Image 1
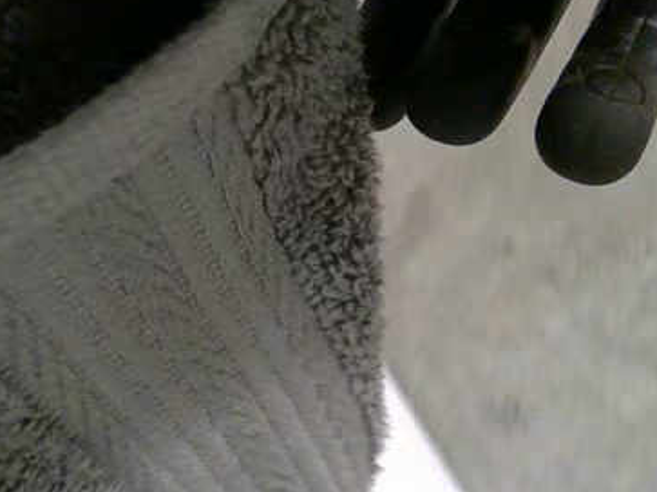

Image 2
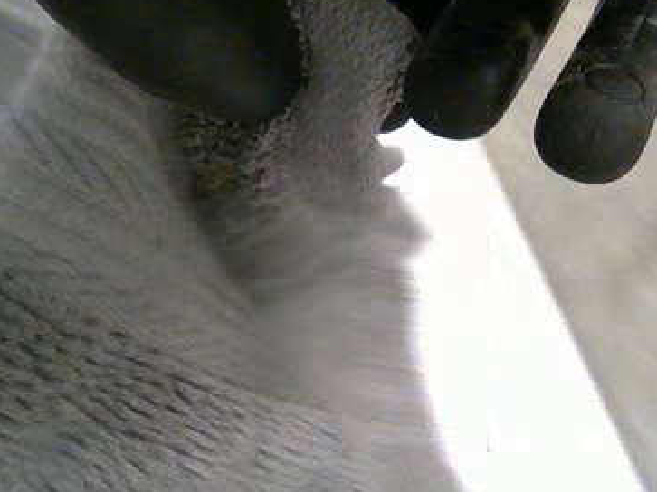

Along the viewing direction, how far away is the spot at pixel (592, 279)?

0.611 metres

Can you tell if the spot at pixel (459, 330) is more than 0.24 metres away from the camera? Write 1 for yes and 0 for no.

1

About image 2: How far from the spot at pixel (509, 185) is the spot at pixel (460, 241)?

0.184 metres

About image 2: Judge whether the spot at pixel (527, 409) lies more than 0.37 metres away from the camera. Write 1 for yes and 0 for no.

1

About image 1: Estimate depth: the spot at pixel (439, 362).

0.624 metres

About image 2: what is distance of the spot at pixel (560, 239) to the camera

0.633 metres

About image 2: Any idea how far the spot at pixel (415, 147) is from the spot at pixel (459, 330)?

0.155 metres

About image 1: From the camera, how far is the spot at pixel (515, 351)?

0.594 metres

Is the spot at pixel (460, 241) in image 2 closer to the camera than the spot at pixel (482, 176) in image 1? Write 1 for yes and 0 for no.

1

